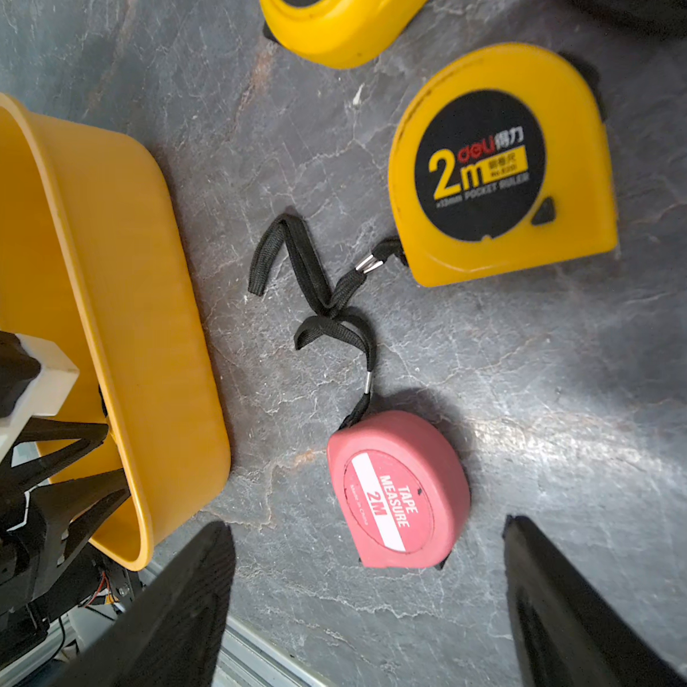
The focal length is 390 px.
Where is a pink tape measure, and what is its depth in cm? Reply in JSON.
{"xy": [397, 473], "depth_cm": 15.2}
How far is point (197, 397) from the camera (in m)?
0.222
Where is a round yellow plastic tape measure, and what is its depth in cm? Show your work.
Position in the image: (500, 175)
Edge pixels: (389, 181), (605, 137)
Span in pixels = sqrt((605 - 389)^2 + (181 - 137)^2) = 220 px
True span: about 5.6 cm
Depth = focal length * true span / span in pixels = 390 * 5.6 / 220 = 9.9 cm
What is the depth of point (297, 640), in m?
0.261
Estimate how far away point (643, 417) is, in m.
0.117
